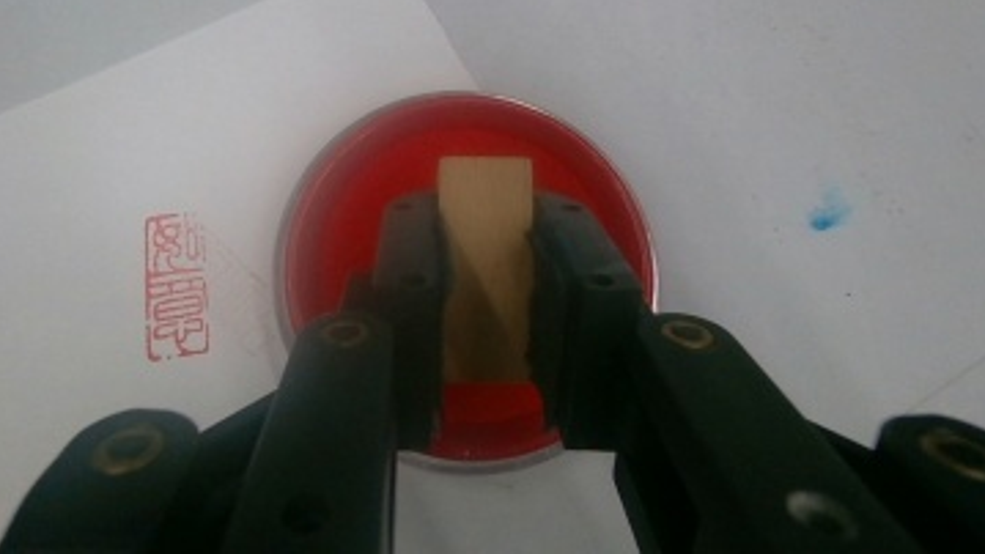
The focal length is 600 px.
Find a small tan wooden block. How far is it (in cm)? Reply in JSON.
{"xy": [484, 182], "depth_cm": 9.4}
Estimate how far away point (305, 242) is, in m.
0.121
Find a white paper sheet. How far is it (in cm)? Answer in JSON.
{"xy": [4, 256], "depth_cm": 12.8}
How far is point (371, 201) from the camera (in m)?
0.126
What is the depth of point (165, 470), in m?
0.057
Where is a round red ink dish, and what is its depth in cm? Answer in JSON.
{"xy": [374, 165], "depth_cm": 12.7}
